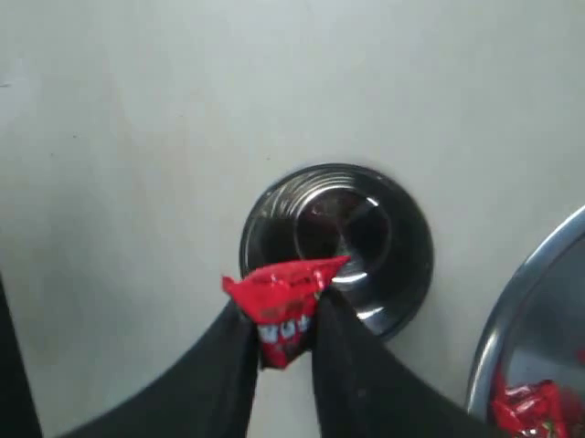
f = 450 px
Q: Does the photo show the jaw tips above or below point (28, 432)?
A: above
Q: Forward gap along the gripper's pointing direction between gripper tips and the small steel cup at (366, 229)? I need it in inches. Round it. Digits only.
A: 4
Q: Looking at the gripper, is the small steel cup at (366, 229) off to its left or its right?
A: right
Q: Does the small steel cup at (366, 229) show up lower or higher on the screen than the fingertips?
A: higher
